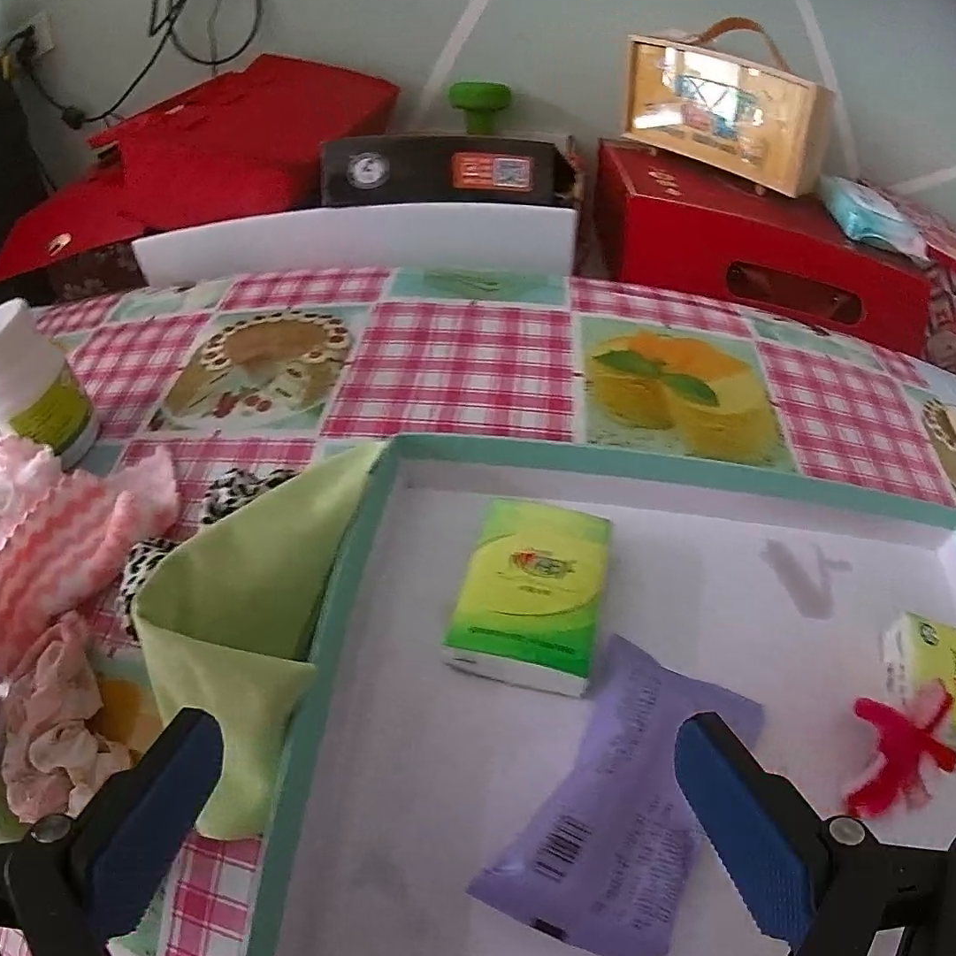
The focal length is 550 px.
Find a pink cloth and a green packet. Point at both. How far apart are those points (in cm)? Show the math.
Pink cloth: at (63, 534), depth ~ 21.7 cm
Green packet: at (530, 599), depth ~ 17.5 cm
Gap in the image plane ~ 21.4 cm
Depth gap = 21.7 - 17.5 = 4.2 cm
Straight-line distance = sqrt(gap in the image plane**2 + depth gap**2) = sqrt(21.4**2 + 4.2**2) = 21.8 cm
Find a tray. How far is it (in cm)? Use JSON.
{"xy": [416, 766], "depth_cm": 16.9}
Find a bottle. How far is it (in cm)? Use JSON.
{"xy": [28, 391], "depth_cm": 22.2}
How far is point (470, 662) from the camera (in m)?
0.177
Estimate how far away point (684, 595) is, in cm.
19.8
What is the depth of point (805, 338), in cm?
29.7
